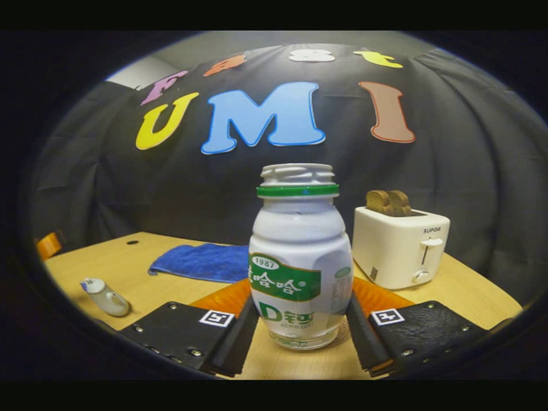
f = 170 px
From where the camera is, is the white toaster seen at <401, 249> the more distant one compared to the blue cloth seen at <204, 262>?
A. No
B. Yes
A
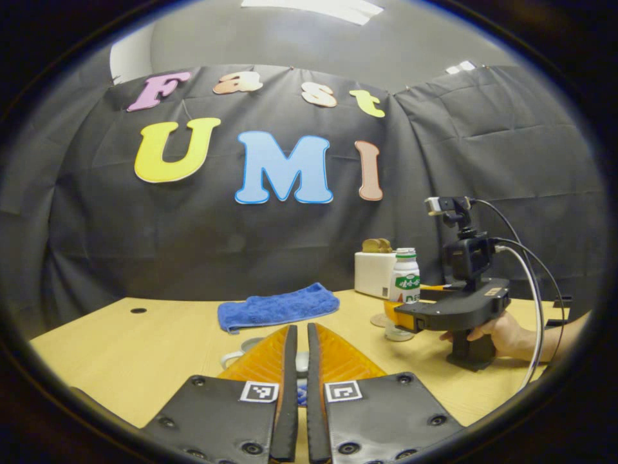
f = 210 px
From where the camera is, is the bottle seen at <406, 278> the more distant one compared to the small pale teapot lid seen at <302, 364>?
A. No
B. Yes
B
